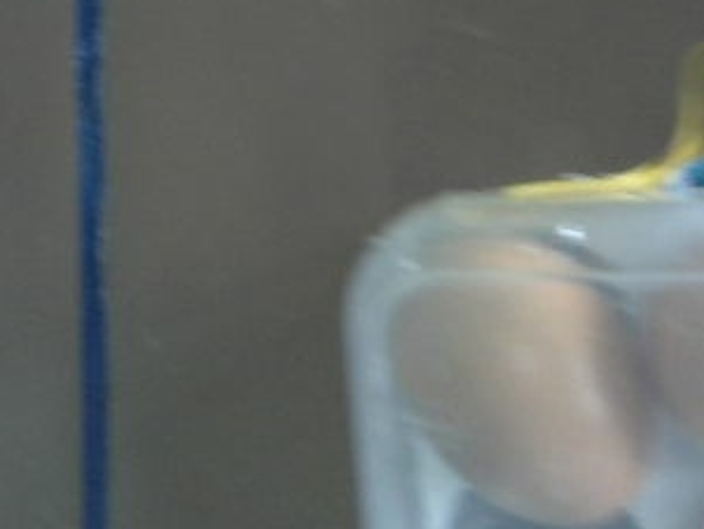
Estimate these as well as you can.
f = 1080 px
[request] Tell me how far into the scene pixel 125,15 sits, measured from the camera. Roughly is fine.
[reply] Pixel 125,15 sits about 30 cm away.
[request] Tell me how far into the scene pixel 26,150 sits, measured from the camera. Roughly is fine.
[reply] Pixel 26,150 sits about 32 cm away.
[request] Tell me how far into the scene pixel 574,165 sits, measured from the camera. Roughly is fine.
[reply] Pixel 574,165 sits about 24 cm away.
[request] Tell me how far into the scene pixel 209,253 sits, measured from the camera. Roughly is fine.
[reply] Pixel 209,253 sits about 29 cm away.
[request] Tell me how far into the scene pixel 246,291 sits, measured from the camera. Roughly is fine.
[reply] Pixel 246,291 sits about 29 cm away.
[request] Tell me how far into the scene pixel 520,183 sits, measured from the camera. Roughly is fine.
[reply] Pixel 520,183 sits about 25 cm away.
